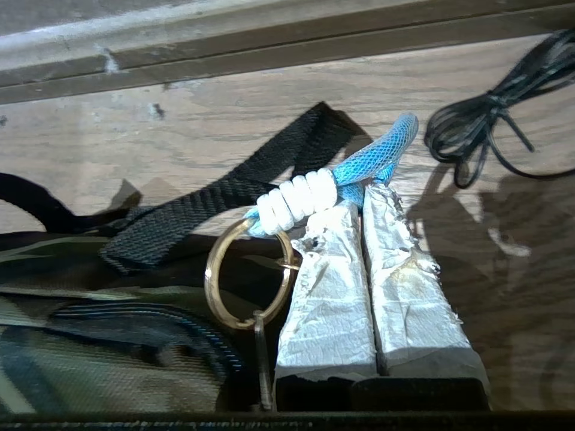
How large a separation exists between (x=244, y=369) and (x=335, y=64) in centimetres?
22.6

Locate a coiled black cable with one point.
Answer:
(490,120)

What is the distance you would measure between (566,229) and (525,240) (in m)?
0.025

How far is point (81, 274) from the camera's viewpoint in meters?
0.165

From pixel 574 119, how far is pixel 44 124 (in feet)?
1.440

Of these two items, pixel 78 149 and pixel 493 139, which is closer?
pixel 493 139

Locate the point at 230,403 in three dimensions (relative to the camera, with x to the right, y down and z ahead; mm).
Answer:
(-16, 55, 115)

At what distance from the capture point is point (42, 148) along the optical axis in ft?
1.273

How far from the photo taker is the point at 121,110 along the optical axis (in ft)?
1.156

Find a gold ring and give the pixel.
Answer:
(247,278)

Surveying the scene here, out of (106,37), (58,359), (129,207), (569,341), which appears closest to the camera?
(58,359)

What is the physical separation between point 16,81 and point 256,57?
0.218 meters

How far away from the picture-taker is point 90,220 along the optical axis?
35.4cm

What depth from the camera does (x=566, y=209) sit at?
0.228 m

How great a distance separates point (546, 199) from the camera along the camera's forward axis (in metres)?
0.232

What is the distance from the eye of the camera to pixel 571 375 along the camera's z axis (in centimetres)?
22.3

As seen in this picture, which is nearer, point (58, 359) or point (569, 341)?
point (58, 359)

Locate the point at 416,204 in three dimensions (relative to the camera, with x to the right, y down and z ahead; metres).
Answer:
(0.089, -0.008, 0.262)

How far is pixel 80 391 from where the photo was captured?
12.5 cm
